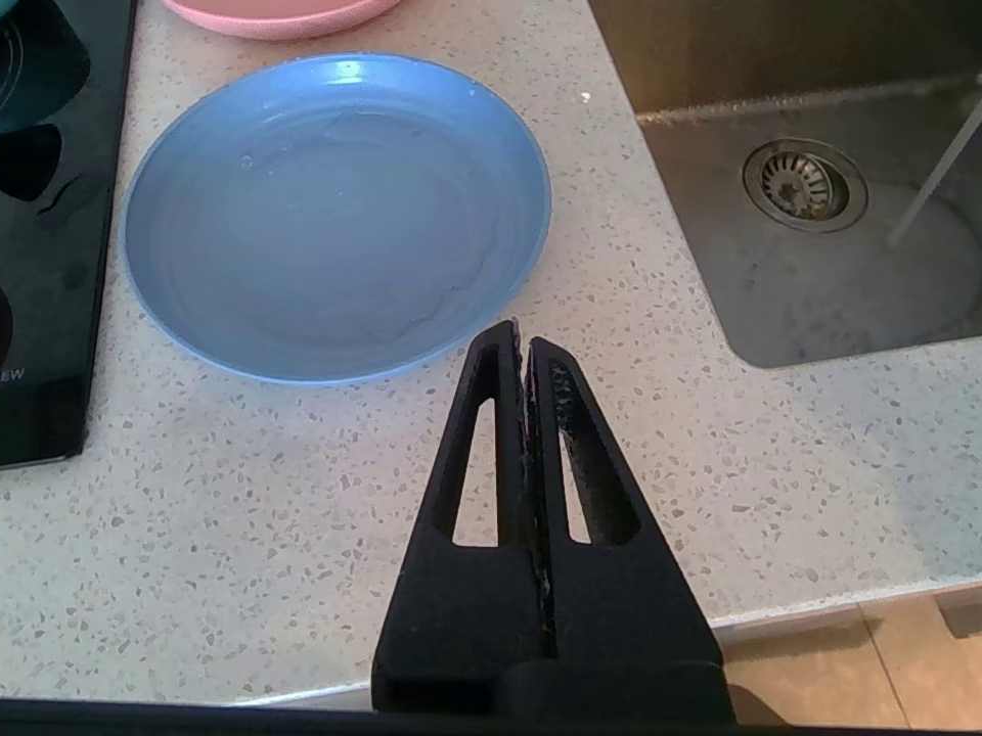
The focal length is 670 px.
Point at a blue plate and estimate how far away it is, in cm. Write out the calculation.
Pixel: (331, 214)
Opposite edges: (128, 274), (545, 164)
Span in pixels = sqrt((545 - 128)^2 + (274 - 164)^2) = 431 px
Real span ≈ 21.2 cm
Distance = focal length * real span / span in pixels = 670 * 21.2 / 431 = 33.0 cm
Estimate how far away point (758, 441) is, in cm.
29.1
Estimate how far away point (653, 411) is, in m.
0.299
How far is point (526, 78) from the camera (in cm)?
41.1
